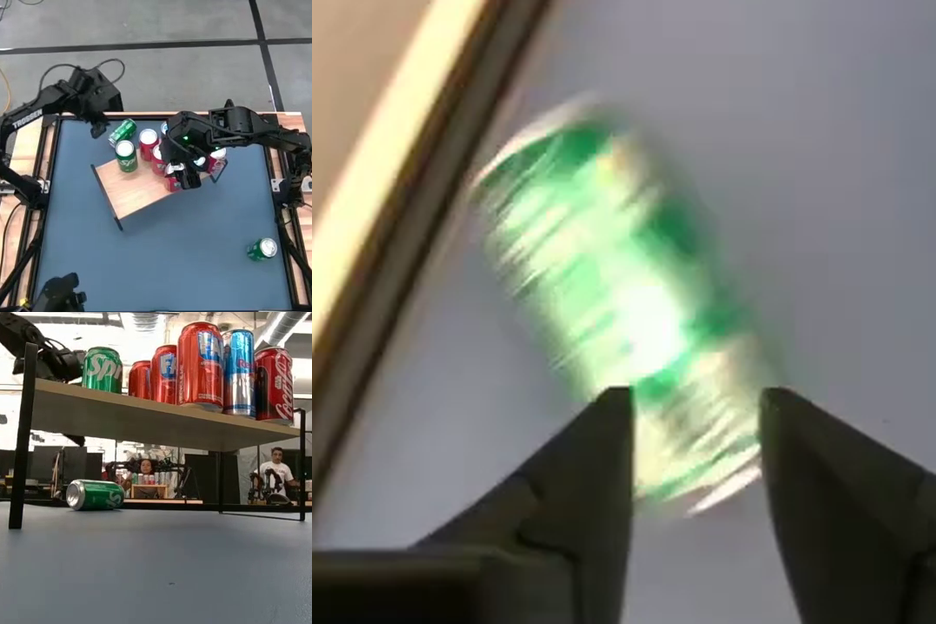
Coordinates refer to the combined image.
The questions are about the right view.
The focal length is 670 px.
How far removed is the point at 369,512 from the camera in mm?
251

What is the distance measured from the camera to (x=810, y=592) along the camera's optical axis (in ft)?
0.28

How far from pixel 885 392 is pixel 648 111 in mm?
145

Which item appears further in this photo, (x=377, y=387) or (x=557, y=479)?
(x=377, y=387)

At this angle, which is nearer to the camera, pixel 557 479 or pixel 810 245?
pixel 557 479

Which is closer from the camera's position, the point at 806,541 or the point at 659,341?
the point at 806,541

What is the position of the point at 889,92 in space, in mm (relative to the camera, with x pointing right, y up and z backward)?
(108, 90, -269)

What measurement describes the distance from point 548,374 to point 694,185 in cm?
9.4

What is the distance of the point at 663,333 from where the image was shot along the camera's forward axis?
226mm

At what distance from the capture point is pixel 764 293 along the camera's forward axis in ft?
0.85

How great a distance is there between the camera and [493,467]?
0.26 meters

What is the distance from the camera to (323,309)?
244mm

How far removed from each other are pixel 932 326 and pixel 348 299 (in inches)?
8.68

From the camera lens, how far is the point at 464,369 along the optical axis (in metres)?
0.26

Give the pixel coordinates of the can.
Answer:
(619, 326)

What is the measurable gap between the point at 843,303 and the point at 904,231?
3.8cm

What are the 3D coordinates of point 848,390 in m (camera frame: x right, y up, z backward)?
(0.084, -0.030, -0.251)

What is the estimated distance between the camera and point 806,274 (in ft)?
0.85
